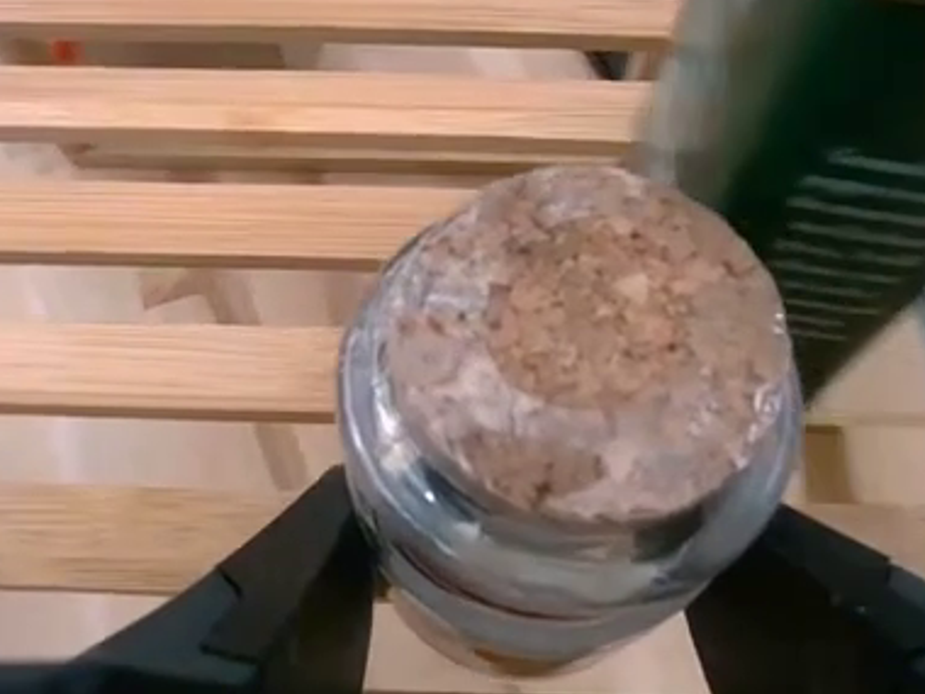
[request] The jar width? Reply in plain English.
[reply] Somewhere near 4.3cm.
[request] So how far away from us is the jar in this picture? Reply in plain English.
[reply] 6.8cm, roughly.
